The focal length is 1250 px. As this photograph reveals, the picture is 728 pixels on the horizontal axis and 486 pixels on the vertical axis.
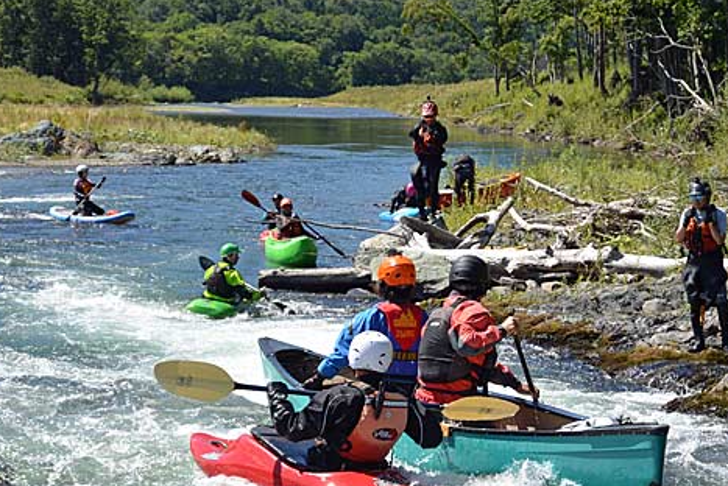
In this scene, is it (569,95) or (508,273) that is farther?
(569,95)

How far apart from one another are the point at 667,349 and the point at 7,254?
11.7 meters

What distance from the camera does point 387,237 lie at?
1709cm

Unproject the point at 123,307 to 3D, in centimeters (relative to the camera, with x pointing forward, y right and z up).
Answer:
(1553, -297, -80)

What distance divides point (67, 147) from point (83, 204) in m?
17.2

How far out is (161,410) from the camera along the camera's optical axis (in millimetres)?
10772

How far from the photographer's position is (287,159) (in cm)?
3896

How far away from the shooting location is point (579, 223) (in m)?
16.8

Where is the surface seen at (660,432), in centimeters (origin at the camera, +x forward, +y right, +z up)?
(732, 175, -112)

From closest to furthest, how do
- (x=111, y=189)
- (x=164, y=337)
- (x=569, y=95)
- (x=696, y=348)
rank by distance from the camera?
1. (x=696, y=348)
2. (x=164, y=337)
3. (x=111, y=189)
4. (x=569, y=95)

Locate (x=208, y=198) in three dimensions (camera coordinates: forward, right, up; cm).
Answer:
(2784, -345, 98)

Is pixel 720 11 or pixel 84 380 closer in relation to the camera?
pixel 84 380

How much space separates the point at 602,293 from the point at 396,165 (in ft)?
73.6

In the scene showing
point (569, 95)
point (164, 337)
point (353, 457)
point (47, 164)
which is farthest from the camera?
point (569, 95)

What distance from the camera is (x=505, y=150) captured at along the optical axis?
4050 centimetres

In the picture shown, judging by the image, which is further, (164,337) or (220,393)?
(164,337)

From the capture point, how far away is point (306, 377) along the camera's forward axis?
1029 centimetres

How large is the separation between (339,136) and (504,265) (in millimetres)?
38608

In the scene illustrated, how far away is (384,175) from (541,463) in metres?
25.3

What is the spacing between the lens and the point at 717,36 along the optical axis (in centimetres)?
3895

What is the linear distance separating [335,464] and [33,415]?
137 inches

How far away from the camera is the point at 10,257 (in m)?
19.5

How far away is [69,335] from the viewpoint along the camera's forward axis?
13837 mm
